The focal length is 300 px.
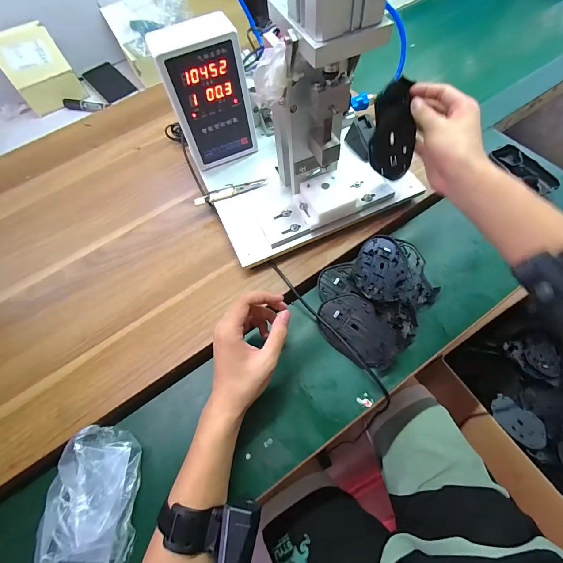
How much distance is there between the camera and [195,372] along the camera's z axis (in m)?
0.41

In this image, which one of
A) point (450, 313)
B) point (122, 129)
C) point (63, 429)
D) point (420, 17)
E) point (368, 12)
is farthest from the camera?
point (420, 17)

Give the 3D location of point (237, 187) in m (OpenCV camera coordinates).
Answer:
(-0.071, -0.150, 0.487)

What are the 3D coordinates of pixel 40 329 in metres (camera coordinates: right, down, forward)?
(-0.335, 0.067, 0.423)

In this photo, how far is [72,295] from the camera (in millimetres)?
442

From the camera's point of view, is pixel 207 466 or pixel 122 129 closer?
pixel 207 466

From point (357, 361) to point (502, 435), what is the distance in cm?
49.7

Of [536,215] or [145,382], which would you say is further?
[145,382]

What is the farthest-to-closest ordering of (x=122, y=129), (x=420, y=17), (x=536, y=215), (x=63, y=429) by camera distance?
1. (x=420, y=17)
2. (x=122, y=129)
3. (x=63, y=429)
4. (x=536, y=215)

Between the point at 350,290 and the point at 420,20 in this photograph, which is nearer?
the point at 350,290

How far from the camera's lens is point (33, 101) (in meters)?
0.71

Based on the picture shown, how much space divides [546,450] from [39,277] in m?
1.00

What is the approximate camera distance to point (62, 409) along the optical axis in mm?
376

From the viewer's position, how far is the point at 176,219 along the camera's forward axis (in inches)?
20.18

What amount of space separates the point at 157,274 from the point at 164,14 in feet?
2.17

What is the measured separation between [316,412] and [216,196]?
1.141 ft

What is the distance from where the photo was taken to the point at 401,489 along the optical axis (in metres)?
0.48

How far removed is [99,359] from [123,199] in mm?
288

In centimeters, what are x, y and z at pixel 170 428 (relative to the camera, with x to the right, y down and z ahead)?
(-14.3, 19.0, 39.4)

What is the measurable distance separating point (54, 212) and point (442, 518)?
0.79 meters

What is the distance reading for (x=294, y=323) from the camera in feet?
1.41

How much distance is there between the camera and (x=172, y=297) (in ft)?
1.44

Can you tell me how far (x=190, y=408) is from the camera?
1.321 ft
